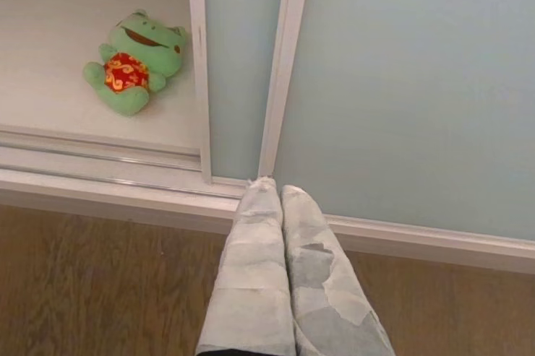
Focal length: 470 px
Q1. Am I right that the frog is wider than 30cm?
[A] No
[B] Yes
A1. A

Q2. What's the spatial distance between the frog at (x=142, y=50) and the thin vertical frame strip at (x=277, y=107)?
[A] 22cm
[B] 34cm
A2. B

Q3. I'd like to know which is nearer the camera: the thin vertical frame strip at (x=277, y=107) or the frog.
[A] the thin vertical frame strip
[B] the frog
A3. A

